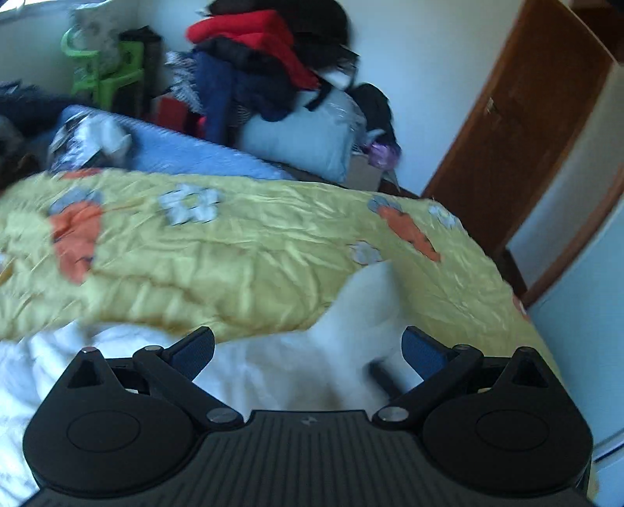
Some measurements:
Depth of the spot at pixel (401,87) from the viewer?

150.8 cm.

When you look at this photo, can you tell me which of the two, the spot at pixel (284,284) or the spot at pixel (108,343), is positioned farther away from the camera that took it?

The spot at pixel (284,284).

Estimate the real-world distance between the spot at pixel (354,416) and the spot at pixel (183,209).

40.5 cm.

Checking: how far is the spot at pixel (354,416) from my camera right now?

5.9 cm.

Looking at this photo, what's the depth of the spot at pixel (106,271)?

28.3 cm.

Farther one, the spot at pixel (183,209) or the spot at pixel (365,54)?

The spot at pixel (365,54).

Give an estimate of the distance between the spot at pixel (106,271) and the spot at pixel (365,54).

176.6 cm.

